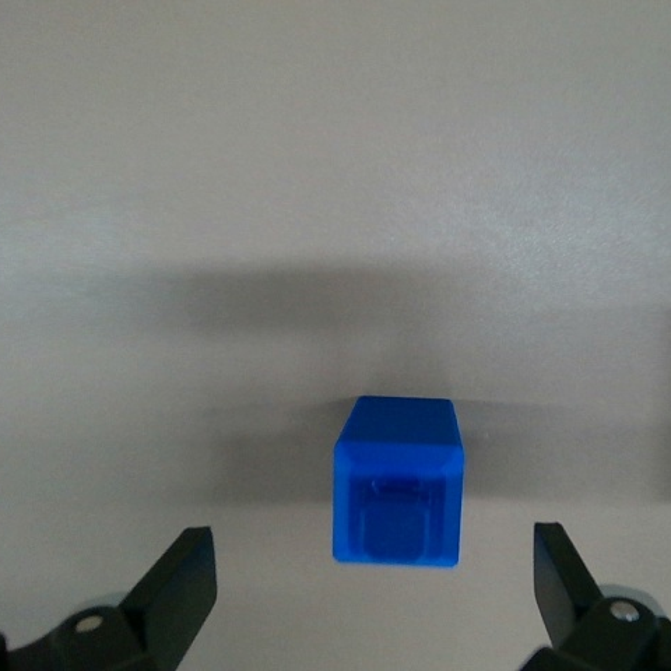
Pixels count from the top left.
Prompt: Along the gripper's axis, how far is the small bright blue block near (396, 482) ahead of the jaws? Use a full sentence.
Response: Along the gripper's pointing direction, the small bright blue block near (396, 482) lies ahead of the fingertips by 2.4cm.

